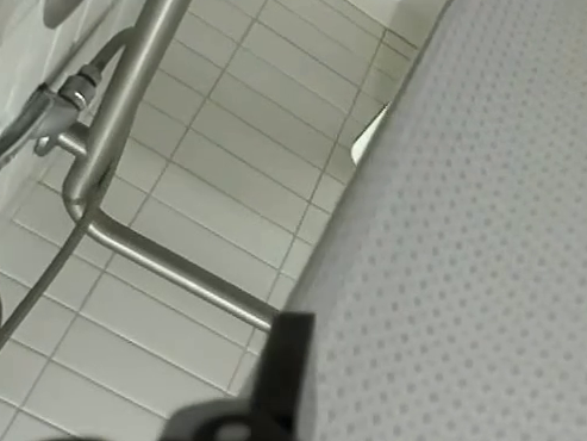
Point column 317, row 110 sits 159.4 cm from the camera.
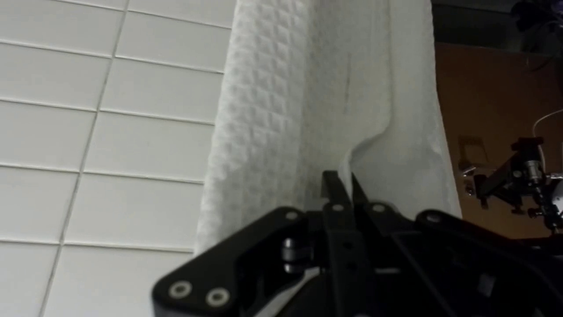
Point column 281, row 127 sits 17.5 cm from the camera.
